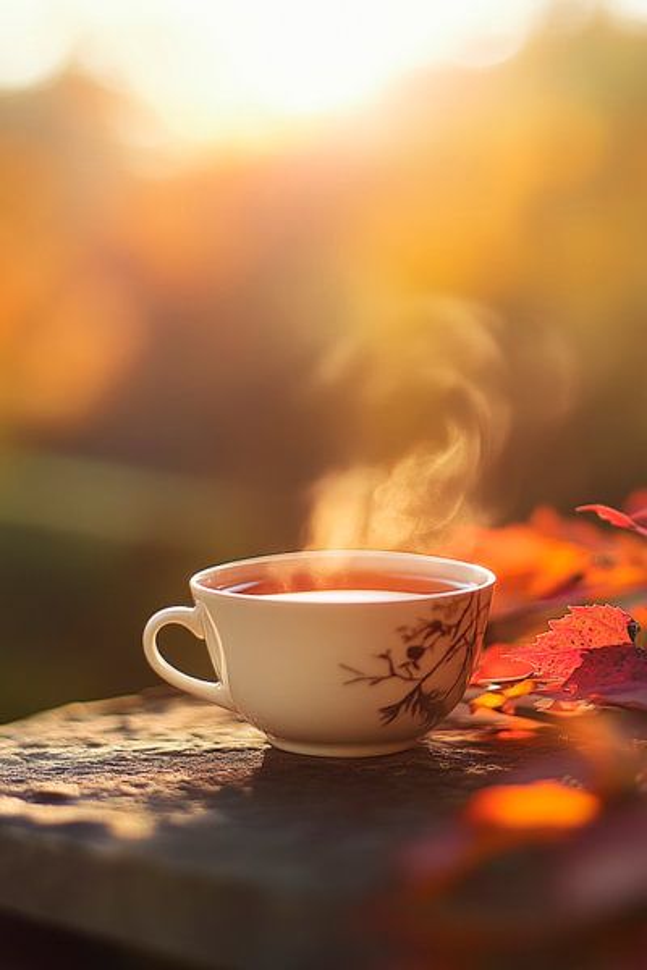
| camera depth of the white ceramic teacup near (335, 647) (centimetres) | 57 |
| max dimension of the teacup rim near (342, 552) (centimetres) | 10 |
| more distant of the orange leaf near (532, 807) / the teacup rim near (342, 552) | teacup rim |
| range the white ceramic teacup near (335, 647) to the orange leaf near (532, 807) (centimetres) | 8 |
